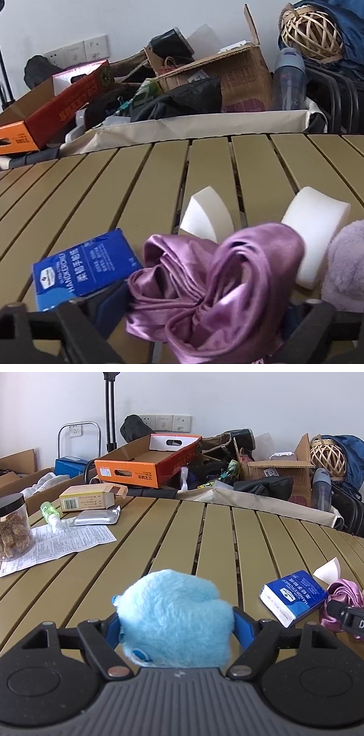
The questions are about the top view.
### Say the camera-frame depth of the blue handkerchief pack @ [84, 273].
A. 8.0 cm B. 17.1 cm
B

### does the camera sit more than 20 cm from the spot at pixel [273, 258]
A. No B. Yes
A

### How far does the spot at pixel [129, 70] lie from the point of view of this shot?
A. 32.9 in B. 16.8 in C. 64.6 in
A

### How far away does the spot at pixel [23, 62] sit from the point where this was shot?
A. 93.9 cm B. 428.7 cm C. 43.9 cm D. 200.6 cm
A

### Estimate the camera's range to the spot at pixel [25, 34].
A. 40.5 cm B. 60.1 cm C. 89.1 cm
C

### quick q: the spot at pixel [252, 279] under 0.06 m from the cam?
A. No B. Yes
A

